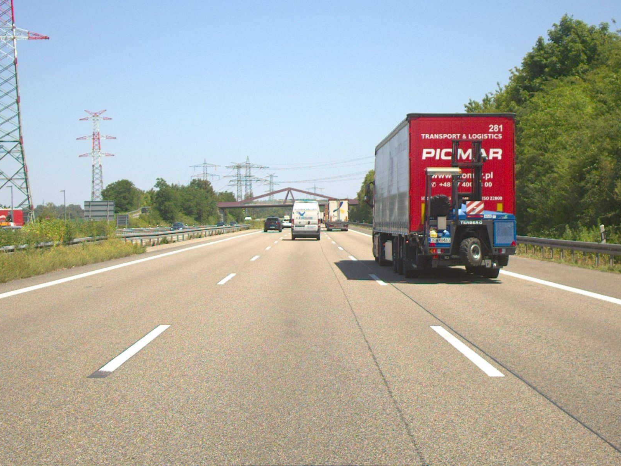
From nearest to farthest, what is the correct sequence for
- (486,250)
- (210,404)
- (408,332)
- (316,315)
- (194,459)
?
(194,459), (210,404), (408,332), (316,315), (486,250)

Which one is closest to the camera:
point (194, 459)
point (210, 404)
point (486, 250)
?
point (194, 459)

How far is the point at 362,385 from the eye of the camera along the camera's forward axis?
12.1m

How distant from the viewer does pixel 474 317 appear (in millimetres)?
20440

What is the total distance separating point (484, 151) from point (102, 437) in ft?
74.0

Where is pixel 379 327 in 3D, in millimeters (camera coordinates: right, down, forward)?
(951, 1296, 18395)

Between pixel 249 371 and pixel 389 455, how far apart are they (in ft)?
16.5

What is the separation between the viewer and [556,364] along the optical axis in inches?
547

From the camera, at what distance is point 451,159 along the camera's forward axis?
3079 centimetres

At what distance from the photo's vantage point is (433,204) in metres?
30.5

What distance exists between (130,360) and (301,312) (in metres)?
7.36

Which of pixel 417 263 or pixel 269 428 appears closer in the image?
pixel 269 428

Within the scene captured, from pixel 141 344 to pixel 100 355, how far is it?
1196mm

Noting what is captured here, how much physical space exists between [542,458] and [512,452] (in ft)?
0.69

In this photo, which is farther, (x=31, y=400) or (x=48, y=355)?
(x=48, y=355)

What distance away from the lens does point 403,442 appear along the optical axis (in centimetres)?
893

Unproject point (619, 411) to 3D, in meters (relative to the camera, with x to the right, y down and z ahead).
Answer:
(2.48, 1.42, 10.69)

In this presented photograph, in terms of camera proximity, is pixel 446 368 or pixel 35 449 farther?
pixel 446 368

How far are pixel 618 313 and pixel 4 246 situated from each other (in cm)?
1788

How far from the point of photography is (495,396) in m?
11.4

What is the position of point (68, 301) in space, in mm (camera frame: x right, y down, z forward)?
(-4314, 1218, 23753)

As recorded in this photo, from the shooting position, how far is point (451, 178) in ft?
101

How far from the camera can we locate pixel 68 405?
35.0ft
